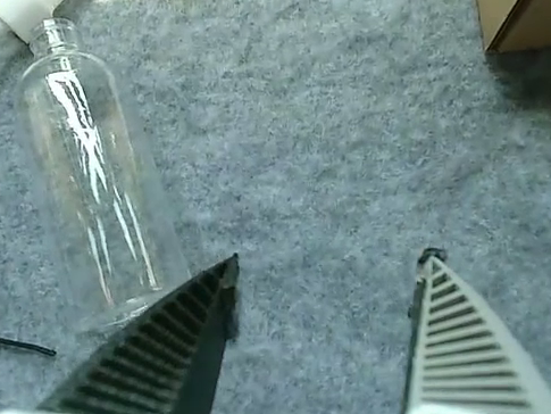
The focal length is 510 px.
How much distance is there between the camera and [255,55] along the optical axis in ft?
0.660

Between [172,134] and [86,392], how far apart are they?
127 mm

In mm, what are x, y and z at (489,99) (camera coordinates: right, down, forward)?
(77, -39, 189)

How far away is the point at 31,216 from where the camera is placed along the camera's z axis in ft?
0.654

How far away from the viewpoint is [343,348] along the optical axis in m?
0.179

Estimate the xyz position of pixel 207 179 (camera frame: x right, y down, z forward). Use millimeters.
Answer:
(-26, -11, 194)

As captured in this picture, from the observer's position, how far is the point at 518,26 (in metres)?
0.171

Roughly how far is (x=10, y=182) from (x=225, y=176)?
0.289ft

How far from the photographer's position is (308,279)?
0.605 ft

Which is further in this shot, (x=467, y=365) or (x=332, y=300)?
(x=332, y=300)

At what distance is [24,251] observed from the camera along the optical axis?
197 mm

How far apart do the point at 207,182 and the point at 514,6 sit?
4.62 inches

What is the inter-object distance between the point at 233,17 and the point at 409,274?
0.396 ft

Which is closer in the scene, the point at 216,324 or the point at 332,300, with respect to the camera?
the point at 216,324

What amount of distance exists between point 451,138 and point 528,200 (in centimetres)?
3.4

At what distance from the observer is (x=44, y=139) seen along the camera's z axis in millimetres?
177

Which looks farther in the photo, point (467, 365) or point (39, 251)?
point (39, 251)

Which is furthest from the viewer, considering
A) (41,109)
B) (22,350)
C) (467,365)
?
(22,350)

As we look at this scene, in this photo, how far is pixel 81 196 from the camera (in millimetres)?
198

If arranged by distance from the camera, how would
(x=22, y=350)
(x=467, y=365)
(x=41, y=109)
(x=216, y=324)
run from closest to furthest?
(x=467, y=365) < (x=216, y=324) < (x=41, y=109) < (x=22, y=350)

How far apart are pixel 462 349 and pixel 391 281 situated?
85mm

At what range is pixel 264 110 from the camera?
0.197m

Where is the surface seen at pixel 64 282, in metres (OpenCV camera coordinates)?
(-0.080, 0.029, 0.193)
